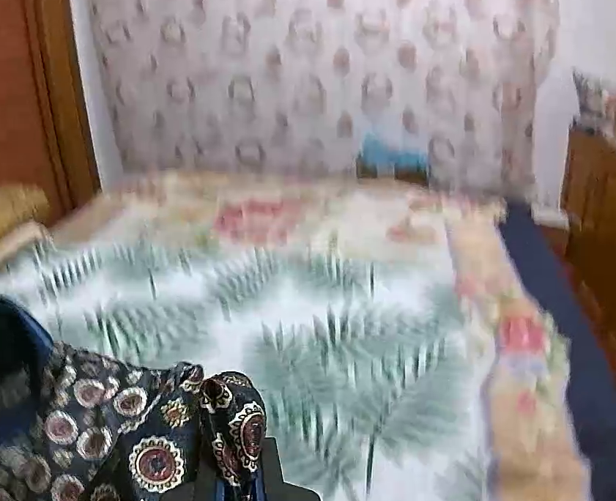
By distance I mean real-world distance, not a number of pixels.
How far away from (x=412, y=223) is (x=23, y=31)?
1.35 meters

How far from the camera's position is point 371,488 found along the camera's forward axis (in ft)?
0.68

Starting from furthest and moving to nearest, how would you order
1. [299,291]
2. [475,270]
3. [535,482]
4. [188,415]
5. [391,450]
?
[475,270]
[535,482]
[299,291]
[391,450]
[188,415]

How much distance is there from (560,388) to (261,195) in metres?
1.03

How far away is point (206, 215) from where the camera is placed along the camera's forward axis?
1.27 metres

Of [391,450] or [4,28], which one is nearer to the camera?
[391,450]

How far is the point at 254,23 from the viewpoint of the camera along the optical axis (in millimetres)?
1920

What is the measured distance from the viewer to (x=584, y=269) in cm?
162.0

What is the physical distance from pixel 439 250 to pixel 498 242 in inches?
7.22

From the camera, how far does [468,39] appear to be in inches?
71.93

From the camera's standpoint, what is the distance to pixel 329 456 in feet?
0.74

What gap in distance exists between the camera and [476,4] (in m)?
1.75

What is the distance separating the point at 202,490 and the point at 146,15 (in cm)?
231.5

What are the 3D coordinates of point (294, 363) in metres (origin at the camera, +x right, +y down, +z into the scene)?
(-0.009, 0.075, 0.295)

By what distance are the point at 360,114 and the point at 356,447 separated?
1984 mm

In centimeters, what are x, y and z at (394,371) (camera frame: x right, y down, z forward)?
(5.8, 7.7, 28.8)

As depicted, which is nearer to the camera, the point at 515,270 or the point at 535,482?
the point at 535,482

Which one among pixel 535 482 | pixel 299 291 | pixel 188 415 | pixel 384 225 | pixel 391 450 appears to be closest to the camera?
pixel 188 415

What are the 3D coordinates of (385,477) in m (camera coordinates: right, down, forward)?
(0.043, 0.115, 0.212)

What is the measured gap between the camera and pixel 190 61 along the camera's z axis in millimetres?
2018

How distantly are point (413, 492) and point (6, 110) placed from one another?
144.4 centimetres

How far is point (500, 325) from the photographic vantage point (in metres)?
0.76
